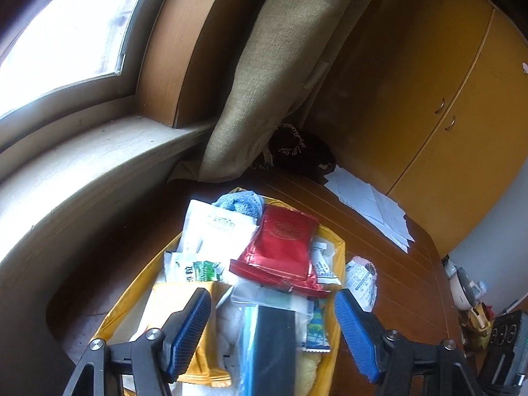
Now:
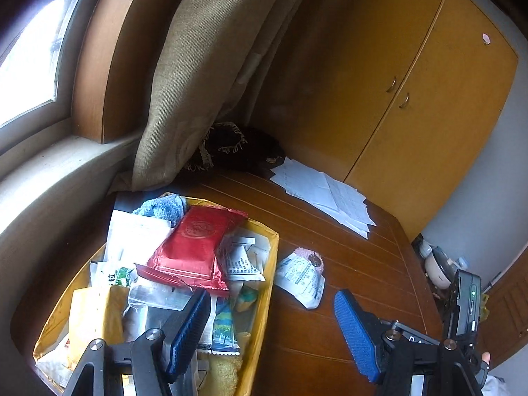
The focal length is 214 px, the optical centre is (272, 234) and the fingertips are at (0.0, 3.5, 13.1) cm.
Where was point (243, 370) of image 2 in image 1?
[321, 367]
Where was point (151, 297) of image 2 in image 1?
[242, 294]
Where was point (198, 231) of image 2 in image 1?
[286, 232]
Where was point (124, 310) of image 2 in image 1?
[216, 306]
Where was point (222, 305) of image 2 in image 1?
[312, 306]
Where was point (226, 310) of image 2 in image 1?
[316, 310]
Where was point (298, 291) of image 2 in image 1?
[357, 297]
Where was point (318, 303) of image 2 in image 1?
[371, 309]
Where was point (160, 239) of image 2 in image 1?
[248, 236]
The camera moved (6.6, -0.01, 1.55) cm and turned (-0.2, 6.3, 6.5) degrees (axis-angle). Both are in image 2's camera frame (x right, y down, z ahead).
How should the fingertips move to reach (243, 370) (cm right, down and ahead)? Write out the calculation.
In image 1: (321, 367)
Lens distortion: too large to triangulate
Depth by eye ≈ 16.2 cm
Right of the camera ≈ -2.6 cm
Down from the camera ≈ 12.2 cm
Offset = (right, down, depth) − fingertips = (-2.6, 12.2, 16.2) − (0.0, 3.5, 13.1) = (-2.6, 8.7, 3.1) cm
Between the fingers? no
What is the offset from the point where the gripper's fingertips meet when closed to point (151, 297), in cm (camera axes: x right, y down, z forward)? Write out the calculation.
In image 1: (242, 294)
Lens distortion: too large to triangulate
Depth by eye ≈ 13.7 cm
Right of the camera ≈ -9.0 cm
Down from the camera ≈ 4.8 cm
Offset = (right, down, depth) − fingertips = (-9.0, 4.8, 13.7) − (0.0, 3.5, 13.1) = (-9.0, 1.3, 0.6) cm
Between the fingers? no
